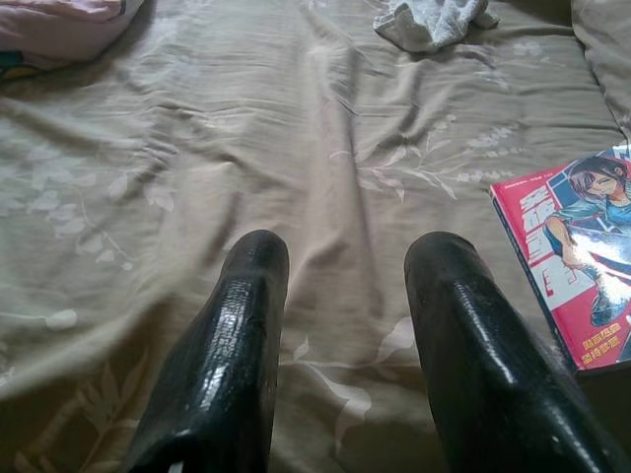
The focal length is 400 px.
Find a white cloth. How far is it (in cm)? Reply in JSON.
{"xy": [419, 25], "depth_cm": 55.1}
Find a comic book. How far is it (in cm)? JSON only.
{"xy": [564, 214], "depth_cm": 35.9}
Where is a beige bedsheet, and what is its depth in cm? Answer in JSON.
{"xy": [235, 117], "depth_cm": 46.5}
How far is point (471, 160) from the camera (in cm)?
44.9
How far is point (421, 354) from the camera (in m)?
0.091
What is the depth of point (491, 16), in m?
0.607
